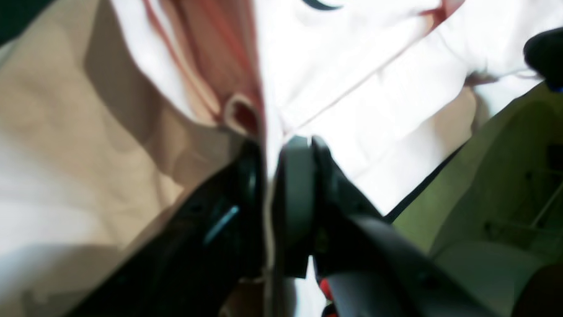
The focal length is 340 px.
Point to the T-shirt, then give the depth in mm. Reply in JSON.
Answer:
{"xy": [375, 71], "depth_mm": 213}

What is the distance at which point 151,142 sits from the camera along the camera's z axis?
0.145m

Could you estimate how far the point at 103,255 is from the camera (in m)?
0.142

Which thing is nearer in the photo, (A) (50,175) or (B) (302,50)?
(A) (50,175)

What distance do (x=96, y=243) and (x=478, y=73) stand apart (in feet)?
0.901

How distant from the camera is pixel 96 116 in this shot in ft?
0.469

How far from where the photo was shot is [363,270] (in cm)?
7.4

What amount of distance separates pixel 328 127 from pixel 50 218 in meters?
0.142

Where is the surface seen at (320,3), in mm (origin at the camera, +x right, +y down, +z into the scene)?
(22, -90, 200)

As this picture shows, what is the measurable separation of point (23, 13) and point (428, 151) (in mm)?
248

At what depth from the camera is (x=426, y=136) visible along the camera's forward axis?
0.822 ft

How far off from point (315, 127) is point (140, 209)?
102 mm

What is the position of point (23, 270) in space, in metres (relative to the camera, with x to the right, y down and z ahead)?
(-0.101, 0.044, 0.130)

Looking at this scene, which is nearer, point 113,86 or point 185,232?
point 185,232

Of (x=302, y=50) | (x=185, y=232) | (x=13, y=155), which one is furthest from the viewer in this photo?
(x=302, y=50)

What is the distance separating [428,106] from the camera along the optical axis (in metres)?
0.225

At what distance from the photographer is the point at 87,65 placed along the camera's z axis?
14.1 cm

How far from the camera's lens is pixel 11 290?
12.8 centimetres
